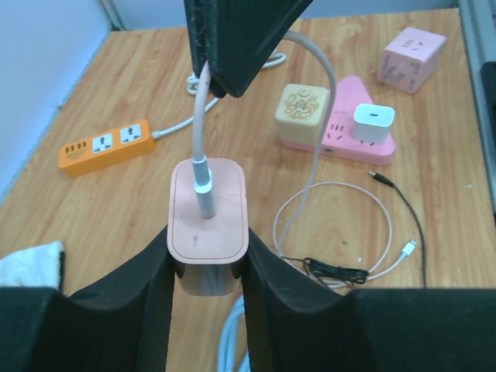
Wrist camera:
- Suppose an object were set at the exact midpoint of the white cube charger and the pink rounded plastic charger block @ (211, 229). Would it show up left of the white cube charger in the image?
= yes
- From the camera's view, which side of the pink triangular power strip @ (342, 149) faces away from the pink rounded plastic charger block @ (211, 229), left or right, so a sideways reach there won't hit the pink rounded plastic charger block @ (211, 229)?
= right
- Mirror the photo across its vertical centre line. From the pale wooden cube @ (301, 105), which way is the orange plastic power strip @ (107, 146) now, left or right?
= right
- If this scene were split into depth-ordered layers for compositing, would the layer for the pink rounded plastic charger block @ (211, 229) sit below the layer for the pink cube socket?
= no
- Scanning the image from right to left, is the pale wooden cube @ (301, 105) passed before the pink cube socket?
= no
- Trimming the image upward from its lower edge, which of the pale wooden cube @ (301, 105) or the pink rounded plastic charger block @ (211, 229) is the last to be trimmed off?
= the pale wooden cube
